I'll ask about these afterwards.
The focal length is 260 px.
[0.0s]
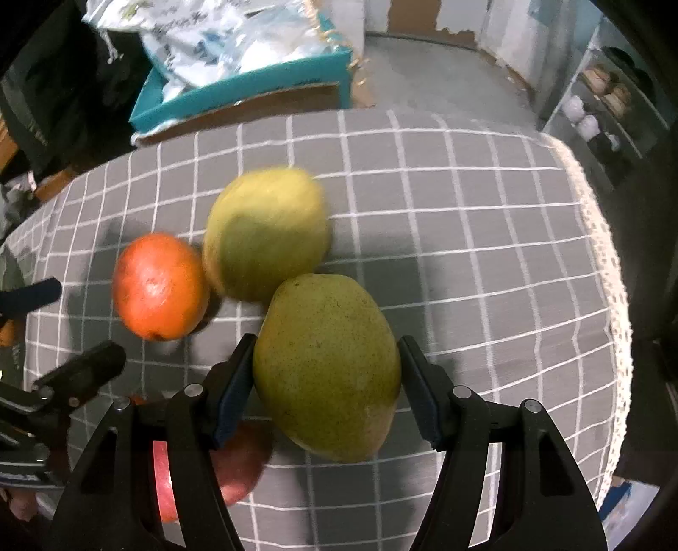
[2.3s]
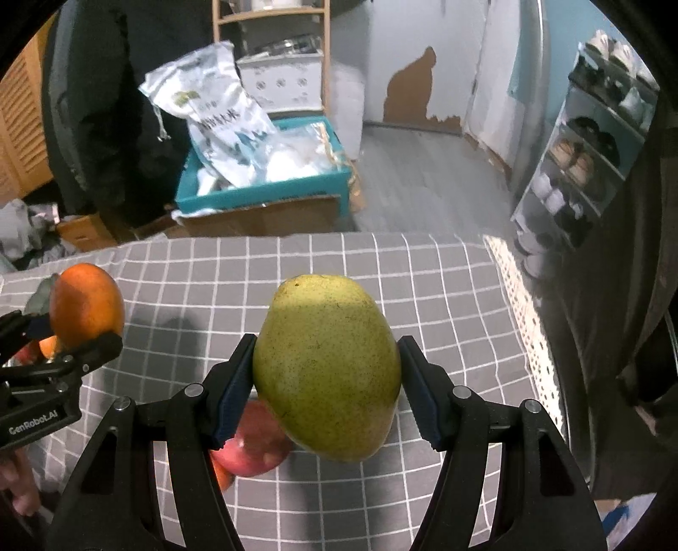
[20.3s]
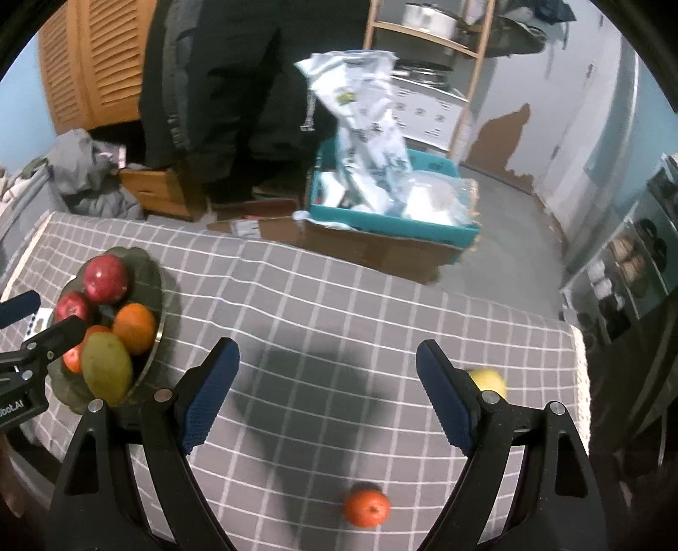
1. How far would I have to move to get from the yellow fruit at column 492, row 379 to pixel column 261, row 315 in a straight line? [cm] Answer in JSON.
{"answer_cm": 27.8}
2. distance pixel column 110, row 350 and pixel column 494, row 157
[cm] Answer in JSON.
{"answer_cm": 187.0}
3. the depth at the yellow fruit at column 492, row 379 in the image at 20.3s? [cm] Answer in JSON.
{"answer_cm": 23.2}
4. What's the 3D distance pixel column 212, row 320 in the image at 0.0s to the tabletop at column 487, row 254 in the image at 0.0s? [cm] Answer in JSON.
{"answer_cm": 19.7}
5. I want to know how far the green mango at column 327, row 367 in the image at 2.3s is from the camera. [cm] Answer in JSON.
{"answer_cm": 8.0}
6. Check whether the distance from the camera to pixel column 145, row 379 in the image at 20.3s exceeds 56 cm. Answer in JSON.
{"answer": false}
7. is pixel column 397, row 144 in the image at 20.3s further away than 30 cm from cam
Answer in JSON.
{"answer": true}
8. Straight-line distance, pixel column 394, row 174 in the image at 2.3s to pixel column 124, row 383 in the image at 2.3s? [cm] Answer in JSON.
{"answer_cm": 119.0}
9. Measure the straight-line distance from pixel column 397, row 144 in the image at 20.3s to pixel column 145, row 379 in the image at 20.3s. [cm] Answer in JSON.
{"answer_cm": 64.8}
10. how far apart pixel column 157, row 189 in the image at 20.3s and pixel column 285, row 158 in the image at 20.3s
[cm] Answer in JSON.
{"answer_cm": 52.6}
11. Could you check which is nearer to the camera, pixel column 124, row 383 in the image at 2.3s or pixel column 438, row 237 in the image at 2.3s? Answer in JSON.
{"answer": "pixel column 124, row 383 in the image at 2.3s"}
